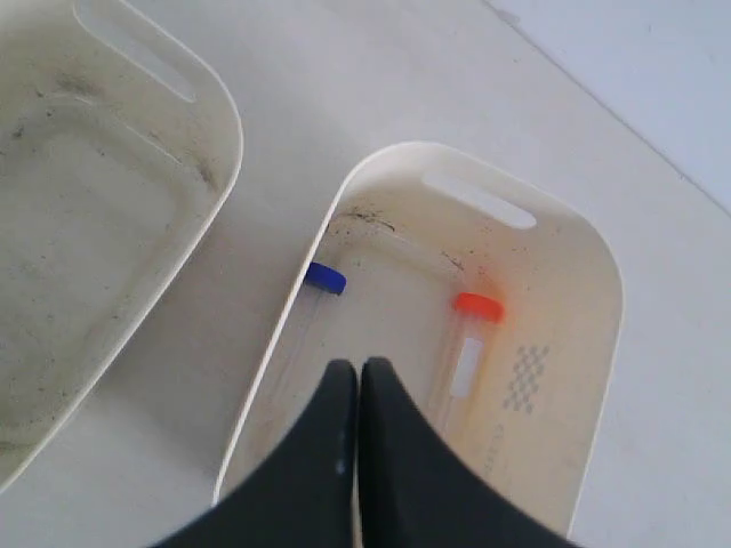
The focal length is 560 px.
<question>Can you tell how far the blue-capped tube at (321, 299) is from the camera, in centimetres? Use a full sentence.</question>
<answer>In camera coordinates, the blue-capped tube at (321, 299) has a depth of 41.7 cm.</answer>
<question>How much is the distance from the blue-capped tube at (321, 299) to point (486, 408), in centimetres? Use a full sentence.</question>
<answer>Measured in 3D, the distance from the blue-capped tube at (321, 299) to point (486, 408) is 14.4 cm.</answer>
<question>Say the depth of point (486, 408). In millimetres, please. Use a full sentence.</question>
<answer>Measured from the camera, point (486, 408) is 412 mm away.</answer>
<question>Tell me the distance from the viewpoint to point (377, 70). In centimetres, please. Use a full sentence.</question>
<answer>Along the camera's viewing axis, point (377, 70) is 45.7 cm out.</answer>
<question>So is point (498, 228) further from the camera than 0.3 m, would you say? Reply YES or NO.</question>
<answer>YES.</answer>
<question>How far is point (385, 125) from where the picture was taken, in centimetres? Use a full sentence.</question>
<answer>The camera sees point (385, 125) at a depth of 45.2 cm.</answer>
